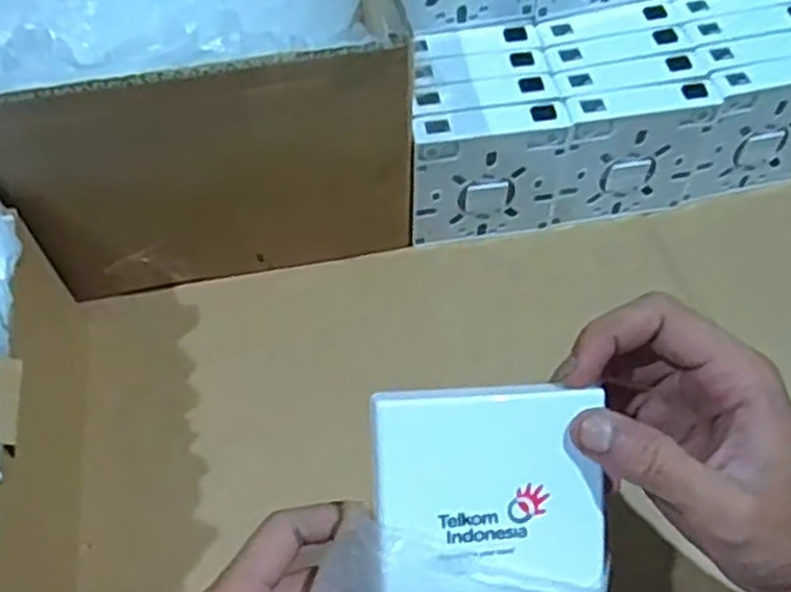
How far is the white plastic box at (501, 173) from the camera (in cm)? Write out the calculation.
Endpoints: (412, 188), (591, 188)
Physical span ≈ 10.4 cm
Apparent span = 591 − 412 = 179 px
Focal length ≈ 780 px
Depth = focal length × physical span ÷ apparent span = 780 × 10.4 ÷ 179 = 45.3 cm
